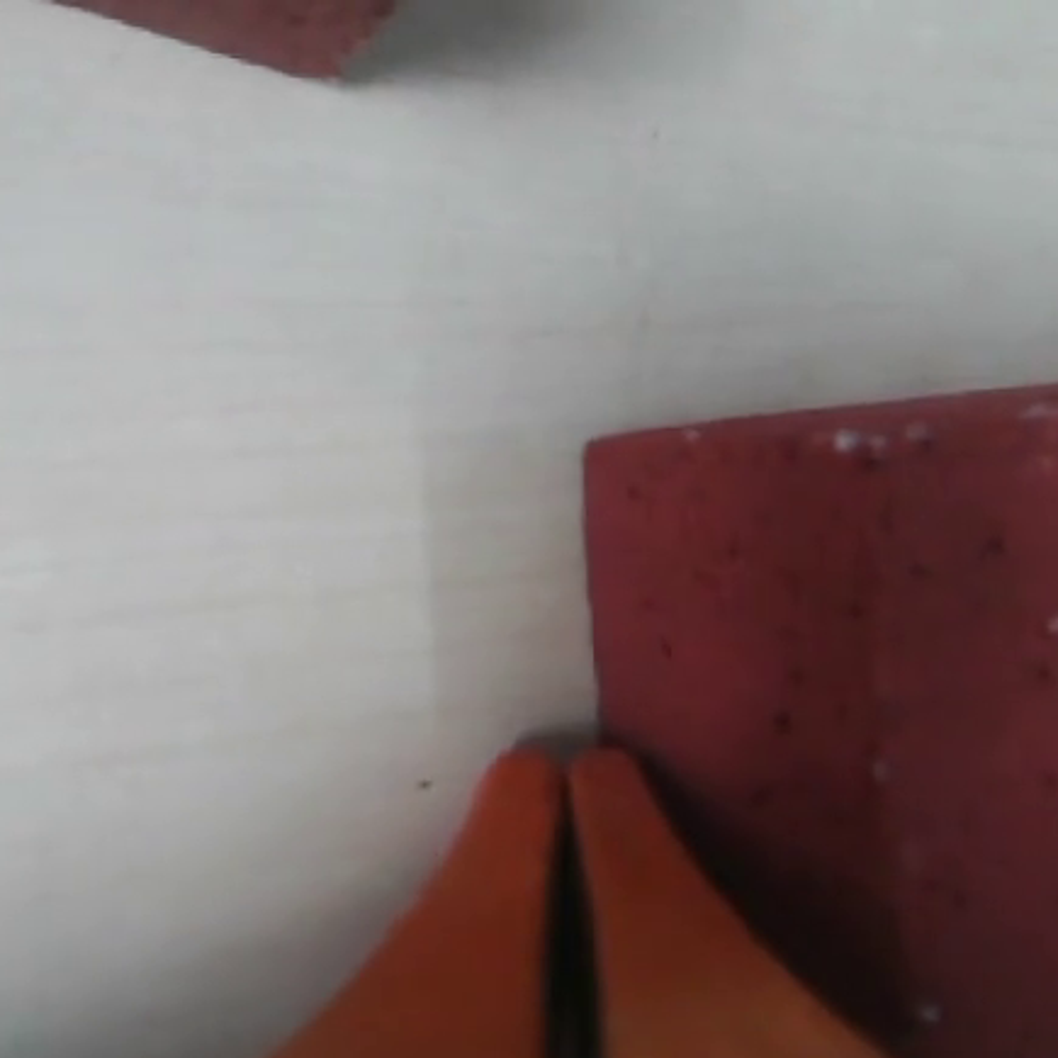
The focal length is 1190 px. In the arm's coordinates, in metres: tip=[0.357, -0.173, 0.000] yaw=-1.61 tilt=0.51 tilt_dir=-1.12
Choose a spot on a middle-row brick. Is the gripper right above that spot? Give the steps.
Middle-row brick: pixel (942, 733)
Going straight down, the gripper lands at: (567, 848)
Error right in the picture: about 0.008 m
Error up in the picture: about 0.022 m
Picture right, in the arm's axes = (cos(yaw), sin(yaw)) = (cos(-1.61), sin(-1.61)) = (-0.039, -0.999)
Picture up, in the arm's axes = (-sin(yaw), cos(yaw)) = (0.999, -0.039)
Move = error right * picture right + error up * picture up = 0.008 * (-0.039, -0.999) + 0.022 * (0.999, -0.039) = (0.022, -0.009) m
Target = tip + move = (0.357, -0.173) + (0.022, -0.009) = (0.379, -0.182) m
Length of the move = sqrt(0.022^2 + (-0.009)^2) = 0.024 m
Lined up (within 0.02 m)? 0.024 >= 0.02, so no
